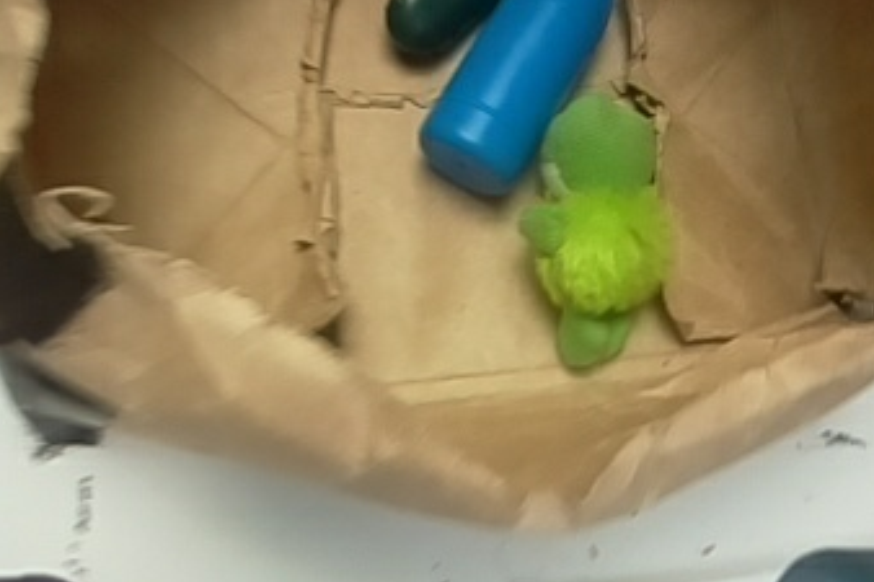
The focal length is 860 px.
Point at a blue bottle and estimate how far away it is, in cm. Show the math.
Location: (523, 63)
Edge pixels: (500, 5), (588, 60)
Apparent size = sqrt((588 - 500)^2 + (60 - 5)^2) = 104 px
Actual size: about 3.1 cm
Depth = focal length * actual size / apparent size = 860 * 3.1 / 104 = 25.6 cm
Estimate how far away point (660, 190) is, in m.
0.262
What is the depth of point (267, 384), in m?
0.144
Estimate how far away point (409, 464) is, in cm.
13.8
